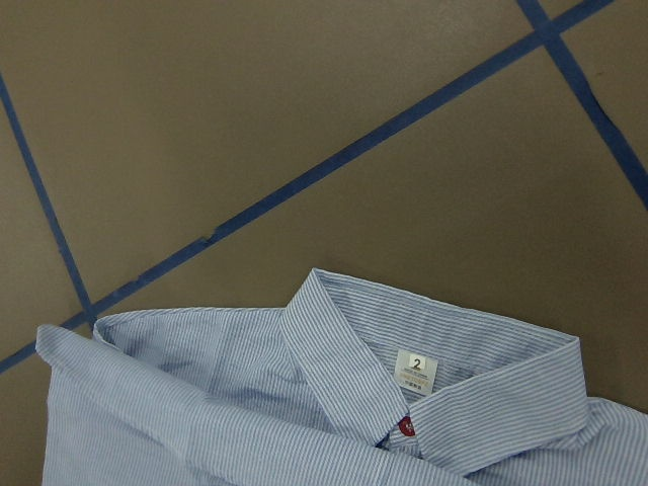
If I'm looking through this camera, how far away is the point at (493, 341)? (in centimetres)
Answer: Its depth is about 28 centimetres.
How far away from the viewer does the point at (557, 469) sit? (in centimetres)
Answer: Somewhere near 26 centimetres.
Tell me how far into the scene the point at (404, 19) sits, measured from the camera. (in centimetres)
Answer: I'd say 31 centimetres.
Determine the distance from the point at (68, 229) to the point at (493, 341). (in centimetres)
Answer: Estimated: 34 centimetres.
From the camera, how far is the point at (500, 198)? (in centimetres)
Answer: It's about 28 centimetres away.
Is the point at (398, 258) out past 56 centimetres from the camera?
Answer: No.
